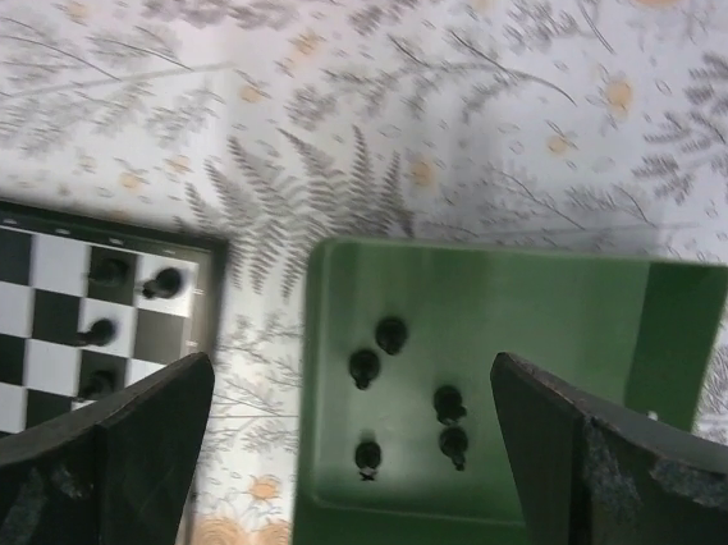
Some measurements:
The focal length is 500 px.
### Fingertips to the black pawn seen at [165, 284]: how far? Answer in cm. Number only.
17.5

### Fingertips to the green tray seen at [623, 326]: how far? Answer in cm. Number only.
22.1

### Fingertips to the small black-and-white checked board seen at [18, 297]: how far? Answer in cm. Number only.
24.6

